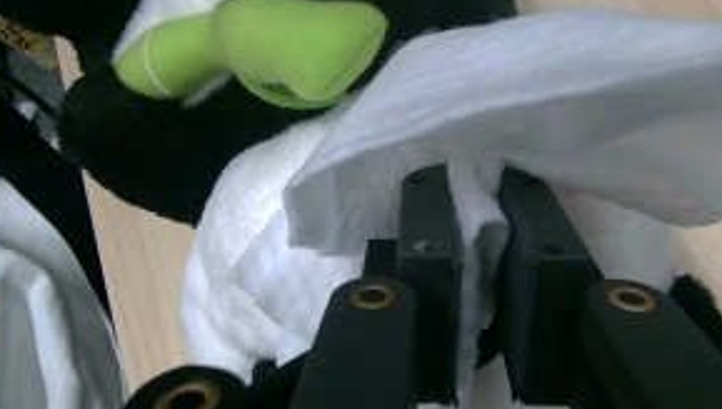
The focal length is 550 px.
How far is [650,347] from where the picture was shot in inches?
2.25

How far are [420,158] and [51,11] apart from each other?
0.132m

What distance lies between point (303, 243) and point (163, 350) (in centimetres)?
15.5

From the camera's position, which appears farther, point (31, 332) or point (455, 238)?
point (31, 332)

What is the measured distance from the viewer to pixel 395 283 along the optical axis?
7.1 cm

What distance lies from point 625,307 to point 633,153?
38 millimetres

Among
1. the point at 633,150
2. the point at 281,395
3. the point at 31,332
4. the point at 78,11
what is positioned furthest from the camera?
the point at 31,332

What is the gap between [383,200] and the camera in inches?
3.92

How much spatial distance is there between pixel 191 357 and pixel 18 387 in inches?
5.03

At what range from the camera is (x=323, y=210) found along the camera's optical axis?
0.098 meters

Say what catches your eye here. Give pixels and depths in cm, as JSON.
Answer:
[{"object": "white wipe", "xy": [635, 105], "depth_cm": 8.4}]

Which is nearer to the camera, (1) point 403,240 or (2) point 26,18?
(1) point 403,240

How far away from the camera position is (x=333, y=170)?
94 millimetres

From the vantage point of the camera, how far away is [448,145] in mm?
95

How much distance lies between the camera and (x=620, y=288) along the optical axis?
0.223ft

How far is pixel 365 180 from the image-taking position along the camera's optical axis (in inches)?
3.82

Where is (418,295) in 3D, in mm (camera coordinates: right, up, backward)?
(8, -12, -74)

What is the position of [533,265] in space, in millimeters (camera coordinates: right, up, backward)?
(23, -8, -71)
